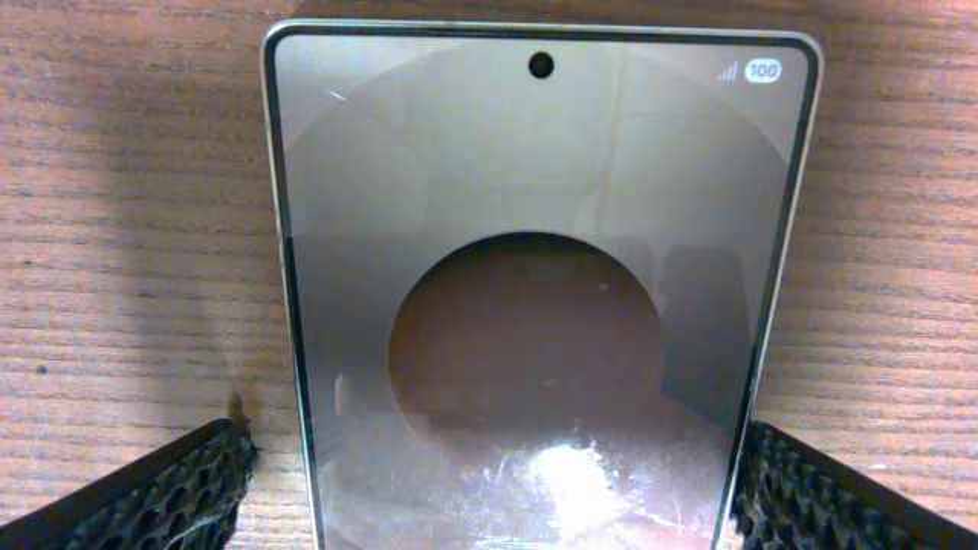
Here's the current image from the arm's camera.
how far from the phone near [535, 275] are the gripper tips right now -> 0.038 meters
